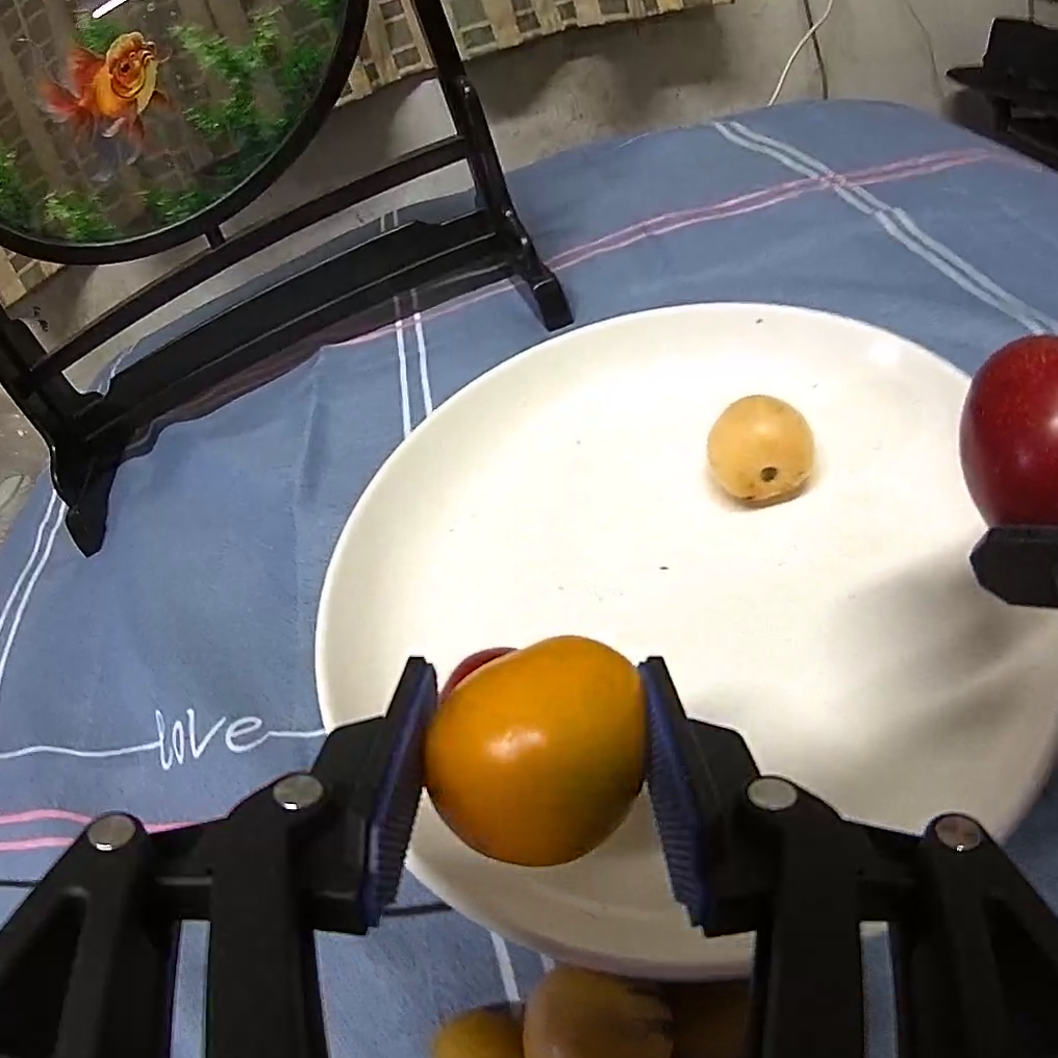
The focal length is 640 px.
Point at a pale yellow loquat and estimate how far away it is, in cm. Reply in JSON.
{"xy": [759, 450], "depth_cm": 20.5}
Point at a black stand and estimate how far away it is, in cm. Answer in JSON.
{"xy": [283, 306], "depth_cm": 37.6}
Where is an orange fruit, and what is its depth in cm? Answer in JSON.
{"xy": [533, 750], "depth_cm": 9.1}
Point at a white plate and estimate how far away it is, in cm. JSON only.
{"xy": [554, 462], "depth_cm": 26.2}
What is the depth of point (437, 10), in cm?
27.8
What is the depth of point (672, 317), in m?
0.269
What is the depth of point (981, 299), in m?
0.257
